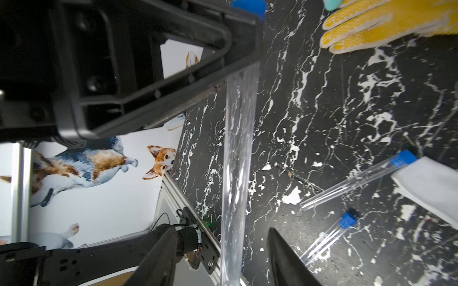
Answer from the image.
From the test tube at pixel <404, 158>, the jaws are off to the left as seen in the photo.
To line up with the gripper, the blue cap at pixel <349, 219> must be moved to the left in this image.
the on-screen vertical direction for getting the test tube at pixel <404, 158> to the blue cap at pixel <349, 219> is down
